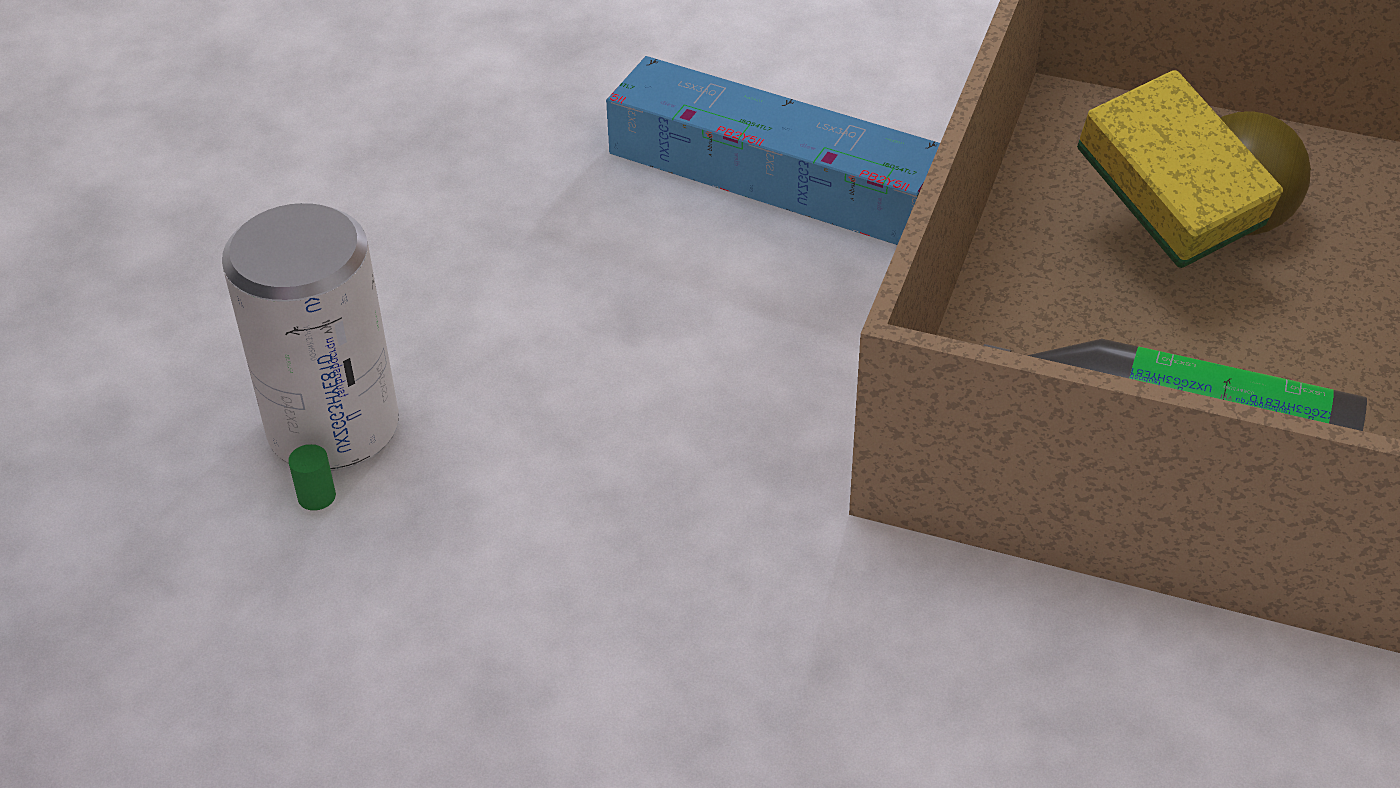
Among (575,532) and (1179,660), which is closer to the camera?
(1179,660)

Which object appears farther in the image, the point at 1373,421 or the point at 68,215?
the point at 68,215

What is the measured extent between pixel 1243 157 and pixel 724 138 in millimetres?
277

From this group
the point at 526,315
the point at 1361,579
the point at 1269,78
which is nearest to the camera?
the point at 1361,579

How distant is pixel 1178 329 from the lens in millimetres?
996

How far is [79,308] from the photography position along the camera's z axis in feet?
3.359

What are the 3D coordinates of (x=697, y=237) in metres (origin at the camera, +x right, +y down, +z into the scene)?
(-0.001, -0.086, 1.057)

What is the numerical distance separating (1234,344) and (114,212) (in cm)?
61.8

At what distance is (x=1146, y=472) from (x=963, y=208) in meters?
0.210

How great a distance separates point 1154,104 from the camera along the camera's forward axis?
98.8cm

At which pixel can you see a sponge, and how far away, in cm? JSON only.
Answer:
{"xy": [1178, 168], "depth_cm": 96.8}

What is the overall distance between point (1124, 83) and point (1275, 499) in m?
0.397

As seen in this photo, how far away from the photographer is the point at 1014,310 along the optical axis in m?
1.008

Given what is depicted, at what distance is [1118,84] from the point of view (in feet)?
3.739

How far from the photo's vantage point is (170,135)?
1.128 m

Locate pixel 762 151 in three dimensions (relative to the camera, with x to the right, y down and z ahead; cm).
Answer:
(3.4, -13.3, 105.1)

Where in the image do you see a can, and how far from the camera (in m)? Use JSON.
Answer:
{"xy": [312, 332], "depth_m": 0.868}

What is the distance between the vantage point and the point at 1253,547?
0.838 meters

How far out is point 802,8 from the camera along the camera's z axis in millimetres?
1210
